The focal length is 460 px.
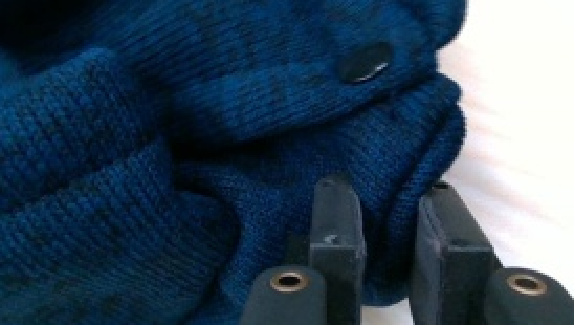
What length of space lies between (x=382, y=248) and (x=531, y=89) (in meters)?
0.12

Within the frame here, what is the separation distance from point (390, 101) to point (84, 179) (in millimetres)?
66

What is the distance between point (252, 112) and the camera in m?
0.10

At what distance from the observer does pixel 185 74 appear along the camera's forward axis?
11.5 cm

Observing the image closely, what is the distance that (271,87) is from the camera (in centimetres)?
10.5

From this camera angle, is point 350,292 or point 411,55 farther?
point 411,55

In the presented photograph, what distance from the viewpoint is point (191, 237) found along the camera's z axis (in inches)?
3.83

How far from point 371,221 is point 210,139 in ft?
0.14

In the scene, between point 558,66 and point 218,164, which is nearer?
point 218,164

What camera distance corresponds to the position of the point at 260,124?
0.335ft

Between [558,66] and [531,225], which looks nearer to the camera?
[531,225]

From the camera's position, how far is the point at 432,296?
0.08 metres

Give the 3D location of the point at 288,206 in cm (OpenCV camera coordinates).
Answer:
(0.0, 1.0, 10.3)

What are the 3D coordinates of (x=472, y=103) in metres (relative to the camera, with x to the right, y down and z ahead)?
(0.076, -0.024, 0.180)

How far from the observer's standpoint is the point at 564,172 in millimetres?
155

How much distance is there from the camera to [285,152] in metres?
0.11
